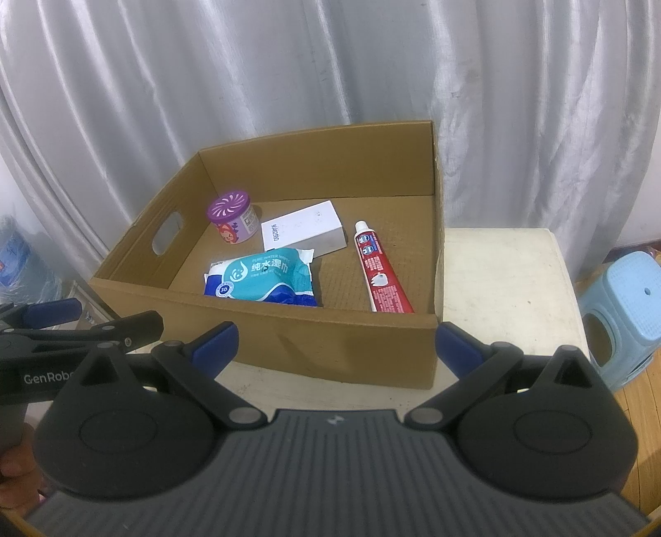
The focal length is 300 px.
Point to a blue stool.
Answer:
(628, 306)

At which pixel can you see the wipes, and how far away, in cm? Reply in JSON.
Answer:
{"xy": [265, 277], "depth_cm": 31.3}

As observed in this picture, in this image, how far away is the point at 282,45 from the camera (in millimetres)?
410

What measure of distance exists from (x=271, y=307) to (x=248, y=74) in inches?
16.60

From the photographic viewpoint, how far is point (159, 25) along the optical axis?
0.387 metres

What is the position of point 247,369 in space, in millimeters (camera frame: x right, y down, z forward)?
(-96, 129, 316)

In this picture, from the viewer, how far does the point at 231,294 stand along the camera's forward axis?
1.013 ft

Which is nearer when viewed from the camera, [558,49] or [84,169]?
[558,49]

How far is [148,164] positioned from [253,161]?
33.3 cm

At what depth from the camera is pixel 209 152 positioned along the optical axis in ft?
1.541

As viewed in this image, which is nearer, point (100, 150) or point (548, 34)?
point (548, 34)

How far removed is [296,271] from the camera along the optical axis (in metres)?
0.331

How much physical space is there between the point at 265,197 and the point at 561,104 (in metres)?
0.537

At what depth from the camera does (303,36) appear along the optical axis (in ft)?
1.313

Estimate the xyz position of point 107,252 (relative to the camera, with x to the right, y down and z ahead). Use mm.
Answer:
(-642, -4, 700)

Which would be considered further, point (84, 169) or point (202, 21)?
point (84, 169)

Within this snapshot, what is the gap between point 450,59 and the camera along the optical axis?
0.377 metres

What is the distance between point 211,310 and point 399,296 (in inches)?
7.32

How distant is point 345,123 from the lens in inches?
20.22
